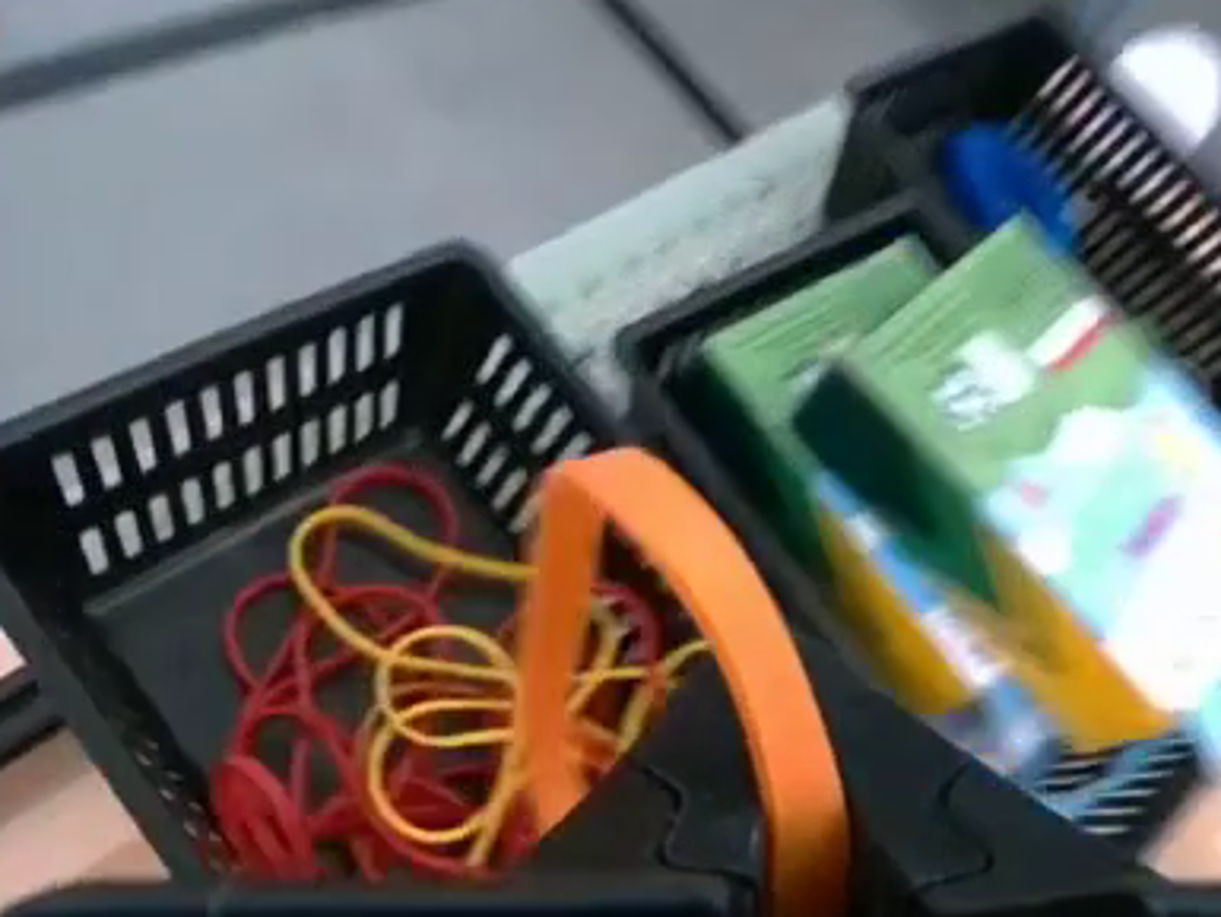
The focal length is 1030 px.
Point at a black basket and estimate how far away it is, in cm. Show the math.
Location: (112, 509)
Edge pixels: (46, 686), (549, 343)
Span in pixels = √((549 − 46)² + (686 − 343)²) = 609 px
Actual span ≈ 11.0 cm
Depth = focal length × actual span / span in pixels = 1030 × 11.0 / 609 = 18.6 cm
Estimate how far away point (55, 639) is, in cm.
16.2
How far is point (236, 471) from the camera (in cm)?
21.3
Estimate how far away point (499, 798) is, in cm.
20.1
